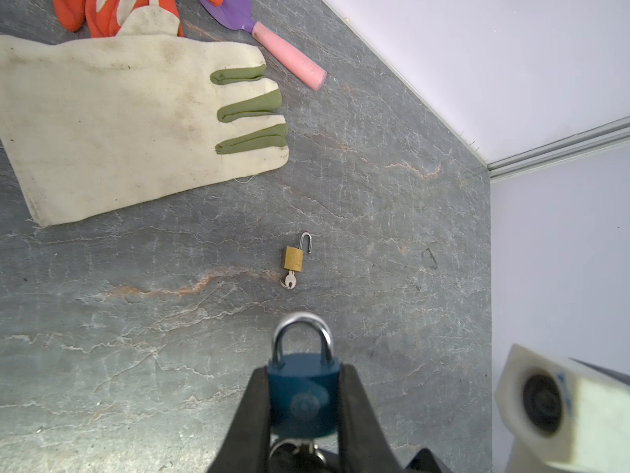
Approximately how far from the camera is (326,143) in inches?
14.84

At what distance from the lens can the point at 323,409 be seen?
0.283 feet

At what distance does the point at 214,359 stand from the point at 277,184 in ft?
0.620

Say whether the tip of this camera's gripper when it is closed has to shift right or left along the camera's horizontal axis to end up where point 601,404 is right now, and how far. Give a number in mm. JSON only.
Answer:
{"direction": "right", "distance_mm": 96}

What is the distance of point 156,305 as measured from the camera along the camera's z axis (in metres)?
0.227

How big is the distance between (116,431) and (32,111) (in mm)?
238

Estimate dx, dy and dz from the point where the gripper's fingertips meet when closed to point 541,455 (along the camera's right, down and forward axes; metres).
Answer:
(0.085, 0.021, 0.004)

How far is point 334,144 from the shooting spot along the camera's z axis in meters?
0.384

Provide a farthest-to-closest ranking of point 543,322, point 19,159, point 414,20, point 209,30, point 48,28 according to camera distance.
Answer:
point 543,322 → point 414,20 → point 209,30 → point 48,28 → point 19,159

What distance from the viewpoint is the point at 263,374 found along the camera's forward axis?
86 millimetres

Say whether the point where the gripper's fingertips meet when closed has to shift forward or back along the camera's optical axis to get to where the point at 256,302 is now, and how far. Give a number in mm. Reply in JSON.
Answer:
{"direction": "forward", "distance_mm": 189}

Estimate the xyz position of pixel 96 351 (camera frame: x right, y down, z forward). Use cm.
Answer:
(-17.3, 8.4, 19.9)

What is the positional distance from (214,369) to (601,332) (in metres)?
0.647

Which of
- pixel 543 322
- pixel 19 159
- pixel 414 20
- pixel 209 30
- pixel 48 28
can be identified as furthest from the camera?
pixel 543 322

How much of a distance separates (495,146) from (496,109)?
0.392ft

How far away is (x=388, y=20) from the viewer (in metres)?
0.458

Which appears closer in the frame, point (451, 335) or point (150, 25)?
point (150, 25)

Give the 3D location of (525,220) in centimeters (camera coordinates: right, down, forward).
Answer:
(47.4, -3.5, 63.6)

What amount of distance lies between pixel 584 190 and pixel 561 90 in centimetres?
20.0

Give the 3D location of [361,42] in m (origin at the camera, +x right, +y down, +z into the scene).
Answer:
(0.078, -0.312, 0.459)

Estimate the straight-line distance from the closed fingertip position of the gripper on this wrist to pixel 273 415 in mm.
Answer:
12

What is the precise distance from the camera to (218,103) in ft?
0.898

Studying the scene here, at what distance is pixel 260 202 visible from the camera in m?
0.302

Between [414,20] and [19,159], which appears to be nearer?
[19,159]

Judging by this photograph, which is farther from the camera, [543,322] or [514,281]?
[514,281]

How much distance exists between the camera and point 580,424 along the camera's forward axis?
0.090 meters
